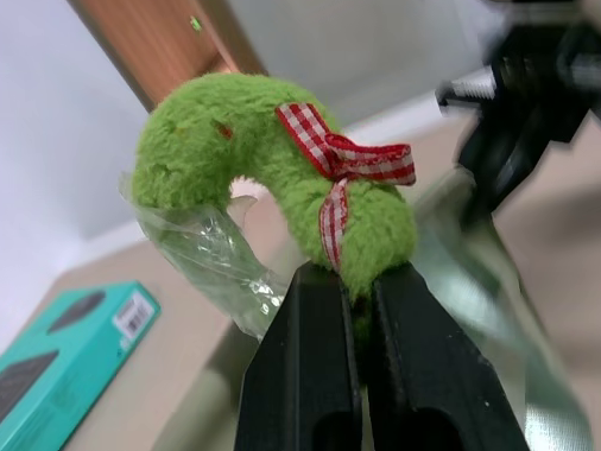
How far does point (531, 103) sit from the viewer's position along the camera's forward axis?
208mm

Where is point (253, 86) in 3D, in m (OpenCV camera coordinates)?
(-0.009, -0.028, 0.096)

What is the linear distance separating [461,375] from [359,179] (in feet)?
0.13

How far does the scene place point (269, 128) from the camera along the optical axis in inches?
3.69

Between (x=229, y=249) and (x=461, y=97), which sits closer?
(x=229, y=249)

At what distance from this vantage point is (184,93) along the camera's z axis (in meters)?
0.10

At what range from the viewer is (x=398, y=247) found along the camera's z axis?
81 mm

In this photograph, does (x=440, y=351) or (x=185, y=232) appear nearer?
(x=440, y=351)

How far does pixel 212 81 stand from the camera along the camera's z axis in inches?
3.78

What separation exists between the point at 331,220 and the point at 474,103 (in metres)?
0.18

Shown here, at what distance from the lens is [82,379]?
434mm

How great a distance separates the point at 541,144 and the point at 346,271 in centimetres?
16.9

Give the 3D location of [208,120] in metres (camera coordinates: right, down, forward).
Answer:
(-0.018, -0.021, 0.093)

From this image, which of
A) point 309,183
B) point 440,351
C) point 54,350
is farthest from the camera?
point 54,350

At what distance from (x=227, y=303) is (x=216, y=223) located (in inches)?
0.80

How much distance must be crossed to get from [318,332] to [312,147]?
0.04 metres

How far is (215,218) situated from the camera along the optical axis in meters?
0.10

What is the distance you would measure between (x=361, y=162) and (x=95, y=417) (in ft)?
1.45

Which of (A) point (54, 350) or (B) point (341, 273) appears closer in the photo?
(B) point (341, 273)

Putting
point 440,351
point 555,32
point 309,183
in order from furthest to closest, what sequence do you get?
point 555,32 → point 309,183 → point 440,351

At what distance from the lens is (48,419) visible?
1.322 feet

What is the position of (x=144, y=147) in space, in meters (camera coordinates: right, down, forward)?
(-0.032, -0.016, 0.097)

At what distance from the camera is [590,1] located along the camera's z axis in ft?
0.58
